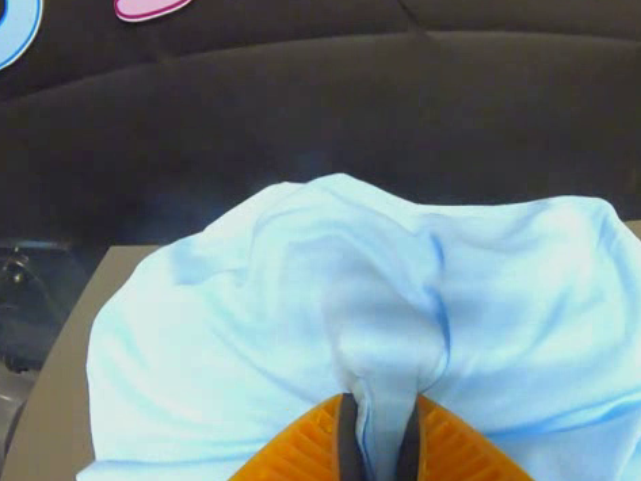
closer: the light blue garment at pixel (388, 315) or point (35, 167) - the light blue garment at pixel (388, 315)
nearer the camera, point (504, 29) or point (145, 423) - point (145, 423)
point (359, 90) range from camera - 52.2 centimeters
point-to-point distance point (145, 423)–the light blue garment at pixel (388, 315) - 11.4 centimeters
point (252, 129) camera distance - 57.8 centimeters
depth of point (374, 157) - 59.1 centimeters
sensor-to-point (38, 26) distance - 47.1 centimeters
